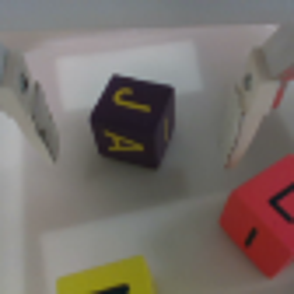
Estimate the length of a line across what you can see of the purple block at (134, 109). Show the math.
Physical size ≈ 4.2 cm
Endpoints: (125, 159), (141, 80)
Size in the image = √((141 - 125)² + (159 - 80)²) = 81 px
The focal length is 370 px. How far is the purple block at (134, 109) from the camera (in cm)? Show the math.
Depth = focal length × physical size / size in the image = 370 × 4.2 / 81 = 19.2 cm
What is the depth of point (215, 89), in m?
0.239
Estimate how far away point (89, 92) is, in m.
0.238
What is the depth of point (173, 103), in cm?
19.3
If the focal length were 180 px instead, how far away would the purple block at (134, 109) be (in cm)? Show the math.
Depth = focal length × physical size / size in the image = 180 × 4.2 / 81 = 9.3 cm
